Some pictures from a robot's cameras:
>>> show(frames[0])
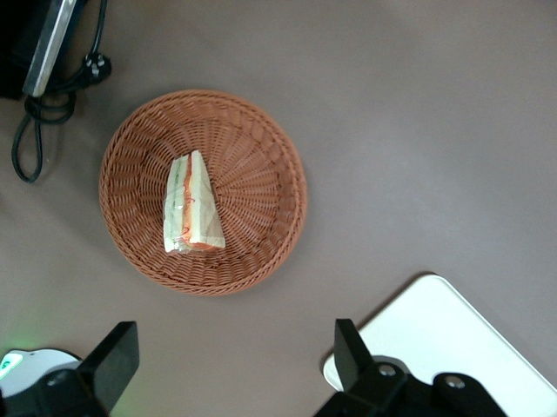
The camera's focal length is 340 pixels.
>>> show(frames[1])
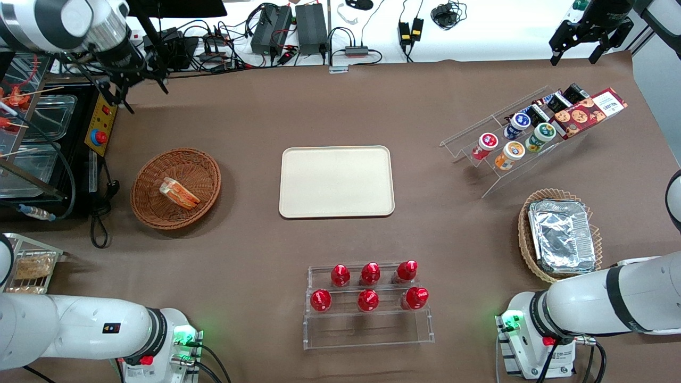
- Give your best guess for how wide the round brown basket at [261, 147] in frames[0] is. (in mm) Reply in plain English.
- Looks like 298 millimetres.
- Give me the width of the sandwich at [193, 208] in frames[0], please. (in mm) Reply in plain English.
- 74 millimetres, roughly.
